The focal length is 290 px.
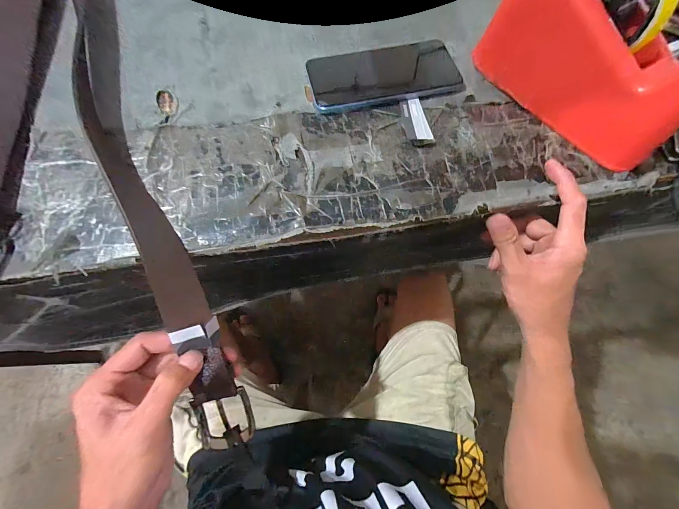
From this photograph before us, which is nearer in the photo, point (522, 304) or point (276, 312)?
point (522, 304)

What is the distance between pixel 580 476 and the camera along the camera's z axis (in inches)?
10.09

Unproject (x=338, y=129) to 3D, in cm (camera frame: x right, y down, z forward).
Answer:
(-0.1, -12.8, 29.8)

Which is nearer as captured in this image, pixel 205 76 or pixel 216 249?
pixel 216 249

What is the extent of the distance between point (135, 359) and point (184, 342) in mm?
35

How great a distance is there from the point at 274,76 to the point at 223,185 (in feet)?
0.462

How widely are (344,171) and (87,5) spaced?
0.342 meters

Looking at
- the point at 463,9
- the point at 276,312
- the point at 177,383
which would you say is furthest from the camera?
the point at 276,312

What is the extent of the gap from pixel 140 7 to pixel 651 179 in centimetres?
57.5

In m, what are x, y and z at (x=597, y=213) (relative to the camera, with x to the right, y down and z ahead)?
(0.373, -0.059, 0.421)

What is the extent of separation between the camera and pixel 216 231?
10.09 inches

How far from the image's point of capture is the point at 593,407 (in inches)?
36.95

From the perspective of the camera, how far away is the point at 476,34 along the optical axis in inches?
13.43

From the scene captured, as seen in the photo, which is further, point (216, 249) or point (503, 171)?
point (503, 171)

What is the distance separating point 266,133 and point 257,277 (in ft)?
0.789

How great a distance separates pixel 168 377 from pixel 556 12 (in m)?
0.443

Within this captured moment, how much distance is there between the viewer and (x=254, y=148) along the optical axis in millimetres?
285

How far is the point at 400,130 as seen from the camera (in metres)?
0.298

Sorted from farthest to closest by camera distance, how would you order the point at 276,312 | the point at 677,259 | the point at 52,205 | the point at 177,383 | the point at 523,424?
the point at 677,259 → the point at 276,312 → the point at 523,424 → the point at 52,205 → the point at 177,383

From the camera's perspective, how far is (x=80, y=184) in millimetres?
262

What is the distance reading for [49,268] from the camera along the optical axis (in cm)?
24.1

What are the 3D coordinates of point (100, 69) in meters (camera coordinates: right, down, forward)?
(-0.254, -0.197, 0.309)

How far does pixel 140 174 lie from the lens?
10.60 inches
